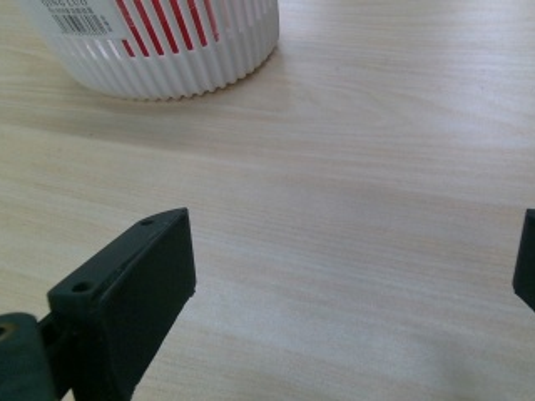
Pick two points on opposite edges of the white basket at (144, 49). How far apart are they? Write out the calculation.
True size ≈ 12.4 cm
Edges: (52, 49), (271, 49)
Size in the image = 271 - 52 = 219 px
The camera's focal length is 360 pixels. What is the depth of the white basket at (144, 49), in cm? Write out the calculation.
Depth = focal length · true size / size in the image = 360 · 12.4 / 219 = 20.4 cm
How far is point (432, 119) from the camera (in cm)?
19.7
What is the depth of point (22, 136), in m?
0.214
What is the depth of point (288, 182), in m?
0.176
